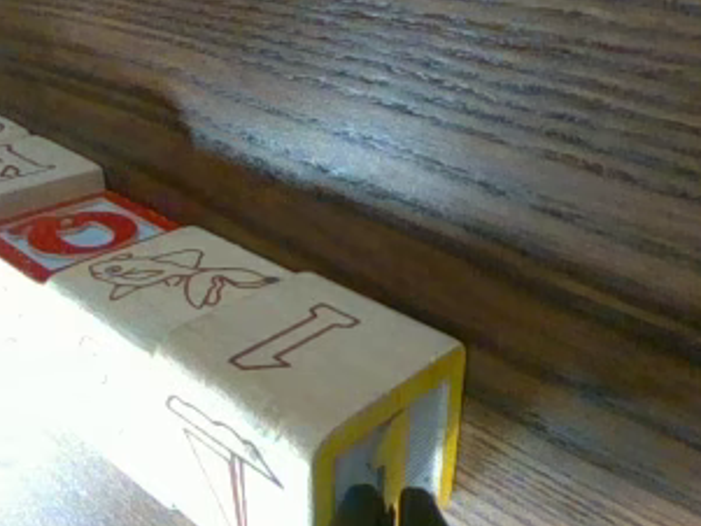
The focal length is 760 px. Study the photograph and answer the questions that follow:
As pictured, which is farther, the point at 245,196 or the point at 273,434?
the point at 245,196

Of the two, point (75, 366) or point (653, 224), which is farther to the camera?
point (75, 366)

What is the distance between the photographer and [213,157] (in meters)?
0.129

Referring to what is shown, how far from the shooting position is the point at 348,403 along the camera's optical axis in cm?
9.2

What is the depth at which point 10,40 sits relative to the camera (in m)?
0.168

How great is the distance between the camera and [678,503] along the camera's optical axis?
88 millimetres

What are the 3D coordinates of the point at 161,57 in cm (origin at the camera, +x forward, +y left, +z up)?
(13.0, 3.2, 3.5)

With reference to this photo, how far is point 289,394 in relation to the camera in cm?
9.4

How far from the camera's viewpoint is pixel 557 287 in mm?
90

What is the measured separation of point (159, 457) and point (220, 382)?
0.074ft

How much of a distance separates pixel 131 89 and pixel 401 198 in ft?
0.211

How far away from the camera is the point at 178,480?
4.29 inches

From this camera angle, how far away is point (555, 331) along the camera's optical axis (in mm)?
92

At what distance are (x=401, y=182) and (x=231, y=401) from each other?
36mm

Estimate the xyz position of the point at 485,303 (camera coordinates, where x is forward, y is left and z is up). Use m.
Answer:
(0.098, -0.018, -0.005)

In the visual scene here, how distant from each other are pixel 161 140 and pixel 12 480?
190 mm

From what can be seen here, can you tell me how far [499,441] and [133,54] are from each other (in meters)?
0.091

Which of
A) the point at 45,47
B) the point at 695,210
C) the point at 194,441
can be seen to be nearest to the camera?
the point at 695,210

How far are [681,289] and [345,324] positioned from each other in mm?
46

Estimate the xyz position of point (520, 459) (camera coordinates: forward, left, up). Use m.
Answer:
(0.103, -0.023, -0.027)

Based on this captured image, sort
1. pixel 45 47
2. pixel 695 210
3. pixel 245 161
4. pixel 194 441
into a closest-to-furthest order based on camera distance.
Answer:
pixel 695 210 → pixel 194 441 → pixel 245 161 → pixel 45 47

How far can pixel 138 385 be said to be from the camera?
0.357 feet
